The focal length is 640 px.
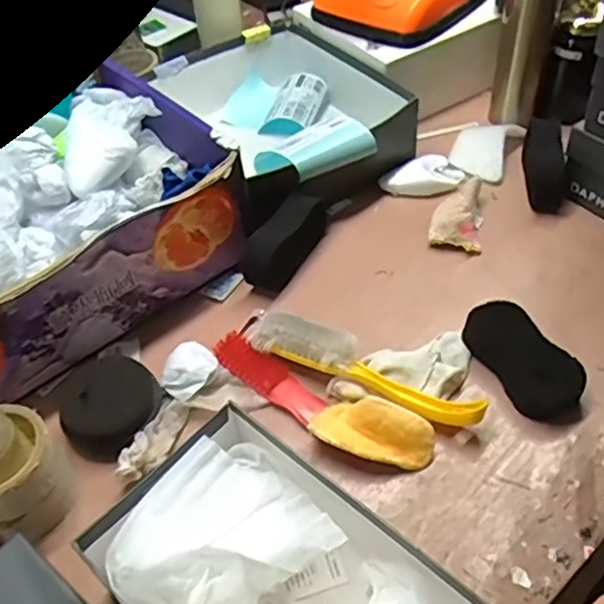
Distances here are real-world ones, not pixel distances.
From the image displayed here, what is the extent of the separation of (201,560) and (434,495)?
20.1 centimetres

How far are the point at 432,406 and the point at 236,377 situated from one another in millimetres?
191

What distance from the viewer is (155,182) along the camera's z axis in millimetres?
736

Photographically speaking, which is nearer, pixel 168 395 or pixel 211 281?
pixel 168 395

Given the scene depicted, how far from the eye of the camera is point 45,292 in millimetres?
579

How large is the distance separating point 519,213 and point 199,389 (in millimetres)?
428

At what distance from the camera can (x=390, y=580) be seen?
1.489 ft

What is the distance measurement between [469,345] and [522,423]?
9.1 cm

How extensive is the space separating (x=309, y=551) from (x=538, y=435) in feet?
0.816

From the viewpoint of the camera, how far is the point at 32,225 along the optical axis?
69.2 centimetres

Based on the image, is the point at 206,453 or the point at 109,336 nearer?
the point at 206,453

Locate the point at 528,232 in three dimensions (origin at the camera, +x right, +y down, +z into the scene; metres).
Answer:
(0.258, -0.080, 0.732)

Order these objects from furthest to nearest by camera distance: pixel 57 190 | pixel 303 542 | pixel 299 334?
pixel 57 190 → pixel 299 334 → pixel 303 542

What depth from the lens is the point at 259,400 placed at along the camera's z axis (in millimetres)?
617

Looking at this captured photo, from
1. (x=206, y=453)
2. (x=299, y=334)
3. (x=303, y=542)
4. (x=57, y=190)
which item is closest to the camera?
(x=303, y=542)

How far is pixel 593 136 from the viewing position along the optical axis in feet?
2.292

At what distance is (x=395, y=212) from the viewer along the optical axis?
781 millimetres

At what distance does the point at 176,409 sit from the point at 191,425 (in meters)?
0.021

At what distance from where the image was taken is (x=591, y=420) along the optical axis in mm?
573

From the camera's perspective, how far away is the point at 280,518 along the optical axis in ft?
1.551

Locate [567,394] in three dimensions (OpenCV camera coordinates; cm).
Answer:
(23.7, 8.2, 57.3)

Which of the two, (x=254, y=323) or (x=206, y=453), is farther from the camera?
(x=254, y=323)

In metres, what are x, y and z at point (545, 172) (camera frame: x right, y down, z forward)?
(0.284, -0.151, 0.750)
